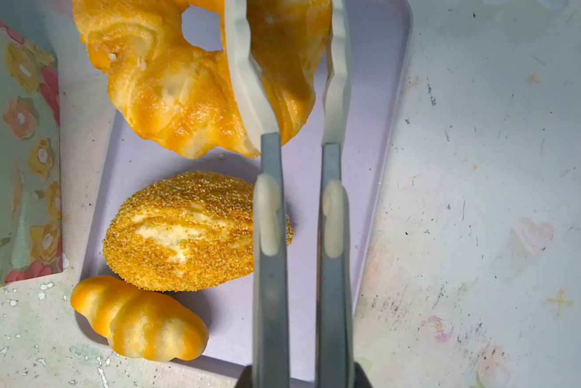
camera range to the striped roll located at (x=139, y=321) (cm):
26.3
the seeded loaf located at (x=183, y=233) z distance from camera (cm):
24.7
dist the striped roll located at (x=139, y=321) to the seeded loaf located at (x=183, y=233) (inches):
3.4
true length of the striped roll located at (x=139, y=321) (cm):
13.1
